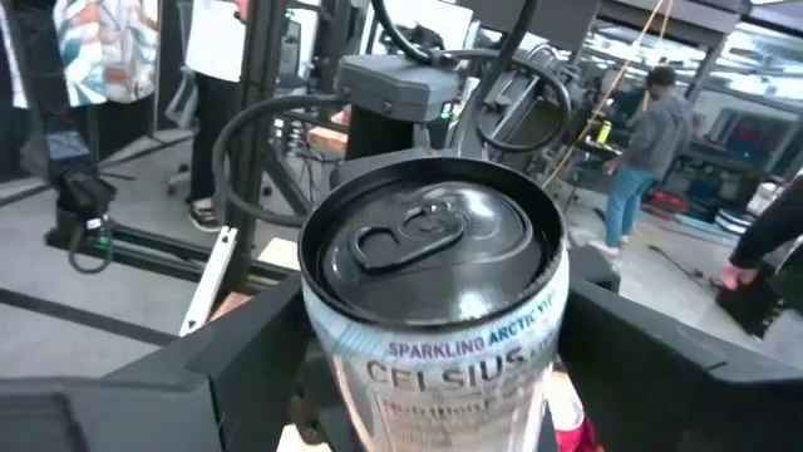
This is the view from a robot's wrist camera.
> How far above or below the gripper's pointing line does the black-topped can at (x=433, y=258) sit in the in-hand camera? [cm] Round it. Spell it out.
up by two centimetres
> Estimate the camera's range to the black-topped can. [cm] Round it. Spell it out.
eight centimetres
